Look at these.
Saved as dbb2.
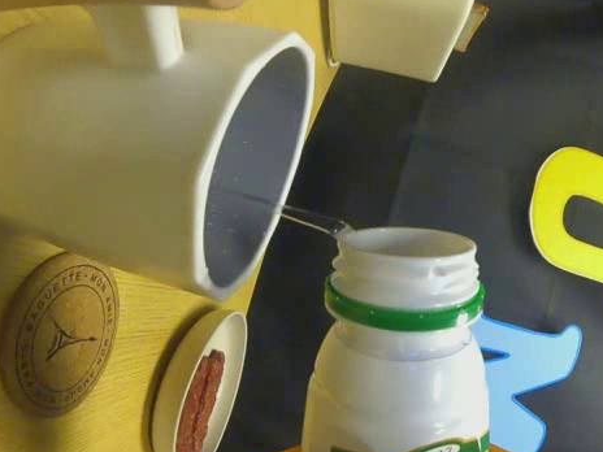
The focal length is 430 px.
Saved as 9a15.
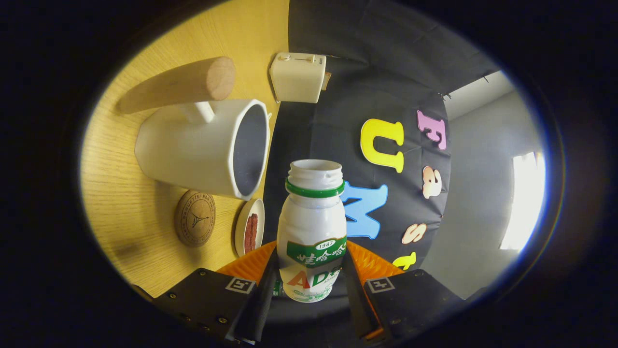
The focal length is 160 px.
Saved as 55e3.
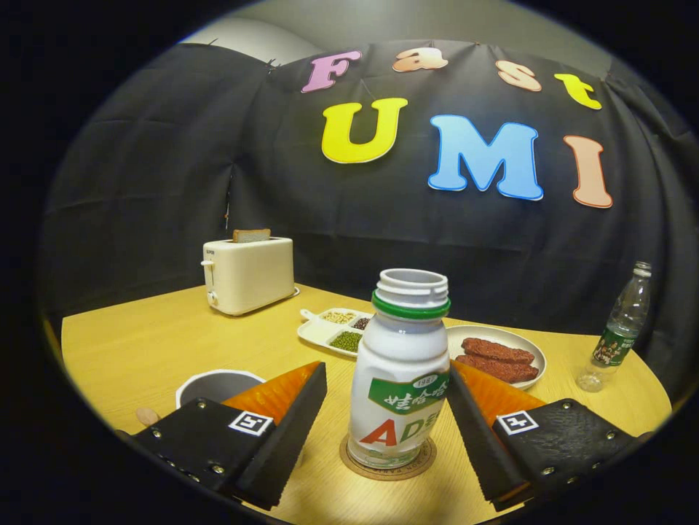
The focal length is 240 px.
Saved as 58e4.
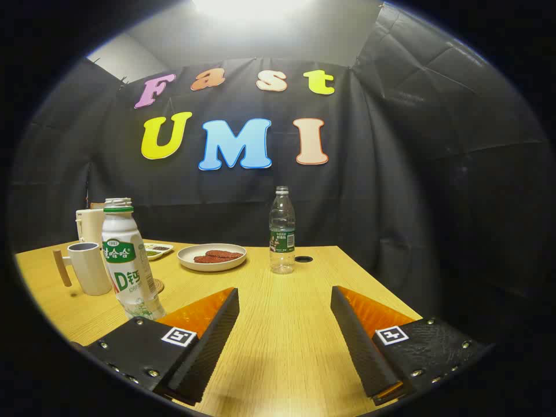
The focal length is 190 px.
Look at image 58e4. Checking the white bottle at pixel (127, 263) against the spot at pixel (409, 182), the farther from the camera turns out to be the spot at pixel (409, 182).
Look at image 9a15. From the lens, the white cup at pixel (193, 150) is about 7 centimeters away.
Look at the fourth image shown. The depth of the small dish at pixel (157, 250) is 54 centimeters.
